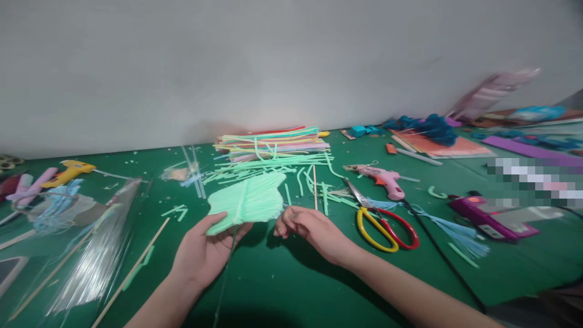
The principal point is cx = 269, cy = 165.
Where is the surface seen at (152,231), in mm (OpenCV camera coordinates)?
(-234, 175, 292)

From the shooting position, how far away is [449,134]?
0.482 metres

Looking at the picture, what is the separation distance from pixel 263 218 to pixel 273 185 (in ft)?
0.303

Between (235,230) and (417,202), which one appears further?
(417,202)

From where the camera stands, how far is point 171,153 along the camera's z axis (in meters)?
0.488

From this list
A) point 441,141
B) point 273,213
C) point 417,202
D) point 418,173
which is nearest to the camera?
point 273,213

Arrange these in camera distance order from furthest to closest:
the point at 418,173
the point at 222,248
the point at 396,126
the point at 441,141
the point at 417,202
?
the point at 396,126 → the point at 441,141 → the point at 418,173 → the point at 417,202 → the point at 222,248

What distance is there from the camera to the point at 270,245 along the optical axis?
0.268 meters

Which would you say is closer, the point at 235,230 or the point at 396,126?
the point at 235,230

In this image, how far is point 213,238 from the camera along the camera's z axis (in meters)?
0.229

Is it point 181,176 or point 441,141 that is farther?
point 441,141

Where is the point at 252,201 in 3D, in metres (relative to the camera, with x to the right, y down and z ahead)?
(-0.026, 0.077, 0.238)

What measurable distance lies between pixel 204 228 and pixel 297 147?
0.362m

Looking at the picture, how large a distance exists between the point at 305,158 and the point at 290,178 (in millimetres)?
100

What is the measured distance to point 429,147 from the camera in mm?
490

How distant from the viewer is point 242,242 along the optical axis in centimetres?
27.1

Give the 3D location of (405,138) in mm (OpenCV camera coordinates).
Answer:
(505, -136, 535)

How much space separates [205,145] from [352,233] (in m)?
0.531

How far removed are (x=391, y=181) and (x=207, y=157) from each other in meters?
0.516

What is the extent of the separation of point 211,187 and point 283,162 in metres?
0.214

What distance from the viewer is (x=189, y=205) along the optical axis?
33.6 cm

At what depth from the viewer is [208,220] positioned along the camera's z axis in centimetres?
21.3

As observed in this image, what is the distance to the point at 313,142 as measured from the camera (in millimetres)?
458
